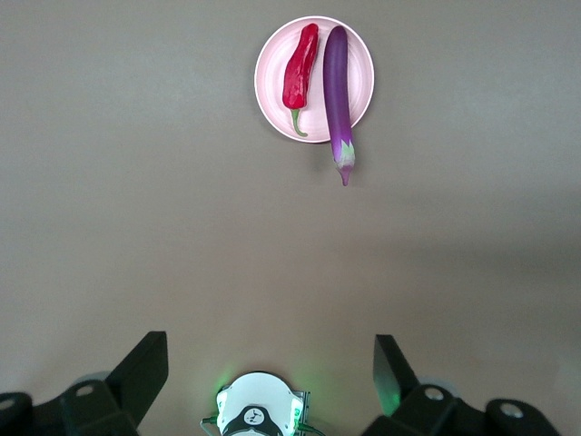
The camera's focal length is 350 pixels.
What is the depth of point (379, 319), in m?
0.715
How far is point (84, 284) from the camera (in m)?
0.718
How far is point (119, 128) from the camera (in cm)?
63.7
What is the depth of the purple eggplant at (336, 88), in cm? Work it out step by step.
Physical size: about 24.4 cm
Edges: (333, 28), (342, 183)
Size in pixels = sqrt((342 - 333)^2 + (183 - 28)^2) = 155 px
Depth = focal length * physical size / size in pixels = 350 * 24.4 / 155 = 55.1 cm
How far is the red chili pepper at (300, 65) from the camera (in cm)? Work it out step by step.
Physical size: about 15.2 cm
Edges: (293, 123), (305, 27)
Size in pixels = sqrt((305 - 293)^2 + (123 - 27)^2) = 97 px
Depth = focal length * physical size / size in pixels = 350 * 15.2 / 97 = 54.8 cm
